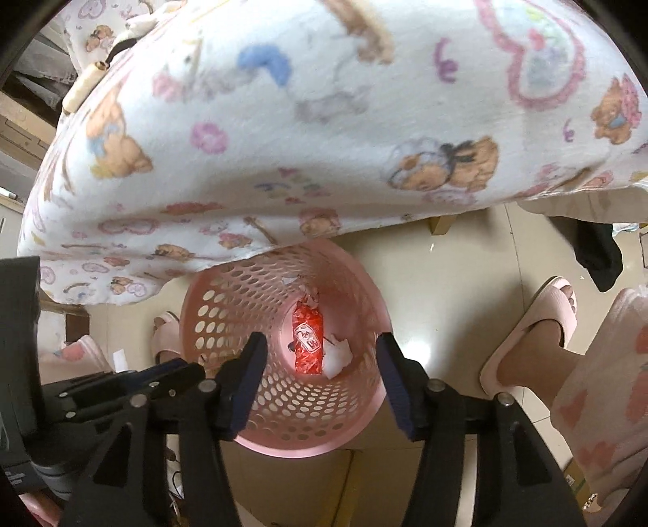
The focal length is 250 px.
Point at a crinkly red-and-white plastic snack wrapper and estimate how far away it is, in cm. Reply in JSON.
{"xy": [307, 317], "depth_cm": 41.9}
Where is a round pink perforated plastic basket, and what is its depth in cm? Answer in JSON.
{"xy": [302, 416], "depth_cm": 28.2}
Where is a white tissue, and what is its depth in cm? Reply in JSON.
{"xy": [338, 355], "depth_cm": 41.0}
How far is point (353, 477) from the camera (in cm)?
30.9
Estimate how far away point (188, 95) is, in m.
0.04
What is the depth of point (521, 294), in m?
0.35
